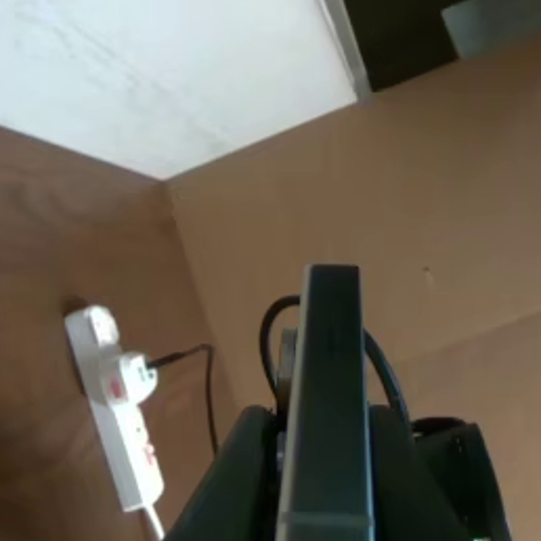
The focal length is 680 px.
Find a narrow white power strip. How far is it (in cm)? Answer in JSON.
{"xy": [118, 378], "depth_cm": 66.2}
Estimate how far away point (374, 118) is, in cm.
108.9
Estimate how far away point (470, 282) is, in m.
1.04
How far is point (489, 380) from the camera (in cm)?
101.7
